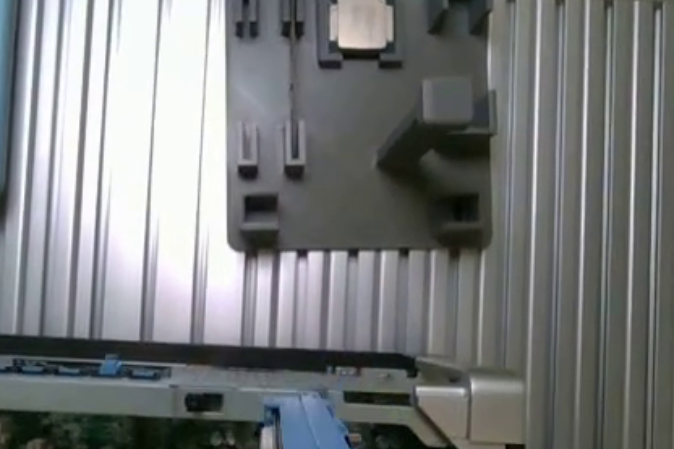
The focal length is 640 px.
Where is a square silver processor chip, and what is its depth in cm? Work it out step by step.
Location: (360, 17)
Opposite edges: (329, 23), (392, 23)
Span in the image = 392 - 329 = 63 px
Physical span ≈ 4.9 cm
Depth = focal length * physical span / span in the image = 640 * 4.9 / 63 = 49.8 cm
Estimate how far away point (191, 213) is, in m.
0.500
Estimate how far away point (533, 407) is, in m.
0.501
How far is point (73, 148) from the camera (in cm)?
49.9
